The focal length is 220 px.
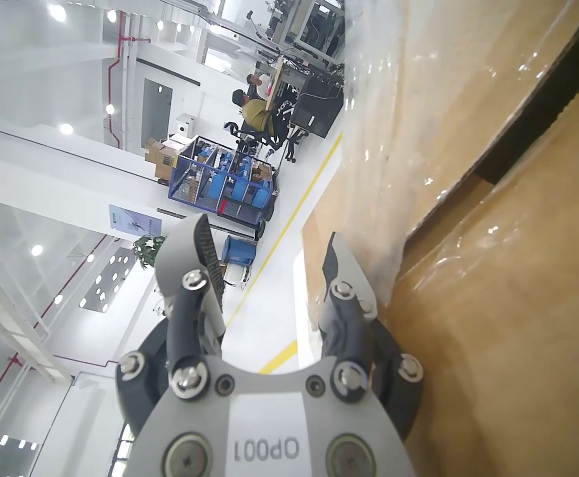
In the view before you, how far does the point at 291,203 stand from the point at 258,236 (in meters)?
1.259

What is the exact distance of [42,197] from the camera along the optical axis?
10.898ft

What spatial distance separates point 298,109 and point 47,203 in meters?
4.293

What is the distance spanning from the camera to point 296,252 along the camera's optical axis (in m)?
2.296

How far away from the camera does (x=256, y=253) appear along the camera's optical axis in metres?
3.907

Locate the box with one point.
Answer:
(474, 294)

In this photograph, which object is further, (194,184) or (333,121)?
(194,184)

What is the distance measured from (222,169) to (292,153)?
1.167 metres

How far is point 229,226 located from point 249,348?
6.486 feet

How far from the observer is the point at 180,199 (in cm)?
346.8

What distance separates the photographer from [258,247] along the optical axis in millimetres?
3932

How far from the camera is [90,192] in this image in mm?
3290

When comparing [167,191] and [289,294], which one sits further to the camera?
[167,191]

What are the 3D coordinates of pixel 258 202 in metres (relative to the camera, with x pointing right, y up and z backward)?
(-0.282, 0.554, -3.685)

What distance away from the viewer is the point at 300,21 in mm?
2403

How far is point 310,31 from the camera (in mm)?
2881

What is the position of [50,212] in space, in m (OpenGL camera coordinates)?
(-3.842, 0.375, -3.455)
